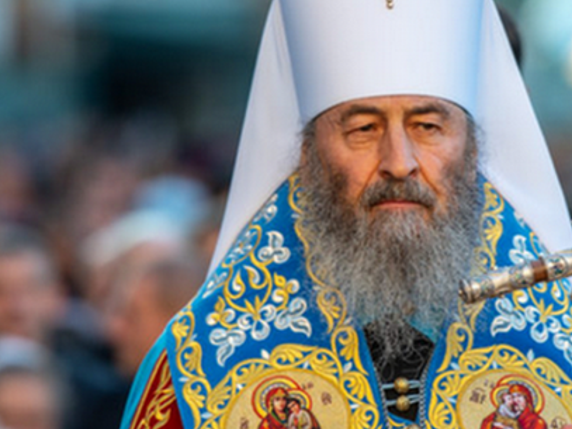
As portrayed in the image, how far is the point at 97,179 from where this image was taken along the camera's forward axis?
2885 cm

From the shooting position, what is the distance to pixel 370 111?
8.49 metres

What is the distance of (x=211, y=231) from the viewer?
16858 millimetres

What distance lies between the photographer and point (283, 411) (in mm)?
8238

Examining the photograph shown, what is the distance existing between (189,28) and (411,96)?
62.9 metres

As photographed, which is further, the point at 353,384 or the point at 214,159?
the point at 214,159

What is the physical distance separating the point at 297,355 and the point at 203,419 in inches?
11.1

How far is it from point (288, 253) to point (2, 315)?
723cm

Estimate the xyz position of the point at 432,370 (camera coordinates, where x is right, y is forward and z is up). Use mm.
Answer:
(321, 8288, -343)

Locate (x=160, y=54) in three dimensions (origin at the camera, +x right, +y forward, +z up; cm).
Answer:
(-234, 7068, 300)

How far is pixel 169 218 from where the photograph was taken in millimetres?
23620

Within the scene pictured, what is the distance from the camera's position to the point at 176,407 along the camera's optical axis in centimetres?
836

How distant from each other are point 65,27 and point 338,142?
70.8m

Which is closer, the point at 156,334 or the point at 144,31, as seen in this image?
the point at 156,334

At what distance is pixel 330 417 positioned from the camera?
27.0ft

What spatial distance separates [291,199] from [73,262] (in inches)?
484

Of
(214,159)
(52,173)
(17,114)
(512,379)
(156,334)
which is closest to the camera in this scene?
(512,379)

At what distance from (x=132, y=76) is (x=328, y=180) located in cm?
6232

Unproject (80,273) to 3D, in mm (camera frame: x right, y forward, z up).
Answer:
(-1095, 20158, -315)

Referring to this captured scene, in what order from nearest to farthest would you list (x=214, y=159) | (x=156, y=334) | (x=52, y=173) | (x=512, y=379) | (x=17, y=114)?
1. (x=512, y=379)
2. (x=156, y=334)
3. (x=52, y=173)
4. (x=214, y=159)
5. (x=17, y=114)

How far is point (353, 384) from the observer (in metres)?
8.28

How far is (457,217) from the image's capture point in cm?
840

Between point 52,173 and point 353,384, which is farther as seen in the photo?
point 52,173
